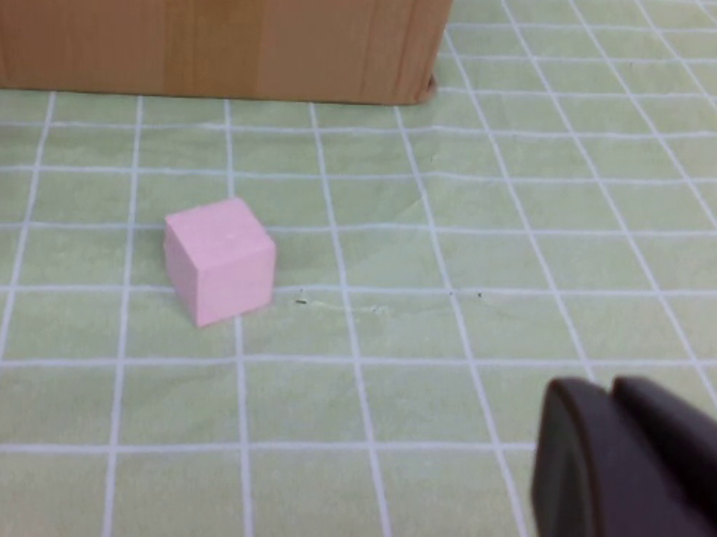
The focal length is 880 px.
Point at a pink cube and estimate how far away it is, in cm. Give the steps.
Position in the image: (218, 259)
Endpoints: (205, 204), (237, 313)
Apparent size = sqrt((237 - 205)^2 + (313 - 204)^2) = 114 px
Real size: about 5.4 cm
Distance = focal length * real size / apparent size = 880 * 5.4 / 114 = 41.7 cm
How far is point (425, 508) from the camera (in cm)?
35.7
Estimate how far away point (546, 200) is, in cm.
51.9
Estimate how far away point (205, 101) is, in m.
0.565
